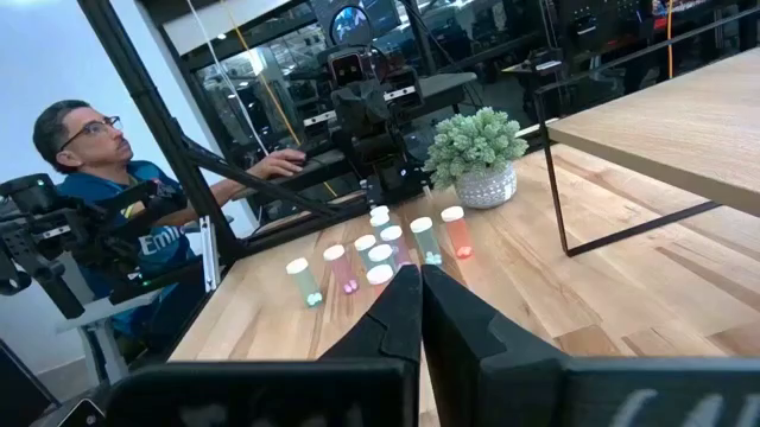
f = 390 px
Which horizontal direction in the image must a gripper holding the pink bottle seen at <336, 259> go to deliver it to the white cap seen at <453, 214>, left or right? Right.
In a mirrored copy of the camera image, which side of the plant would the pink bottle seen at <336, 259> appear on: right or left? Right.
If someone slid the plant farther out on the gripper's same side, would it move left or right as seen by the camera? Right.
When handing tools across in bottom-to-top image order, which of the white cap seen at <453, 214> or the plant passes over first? The white cap.
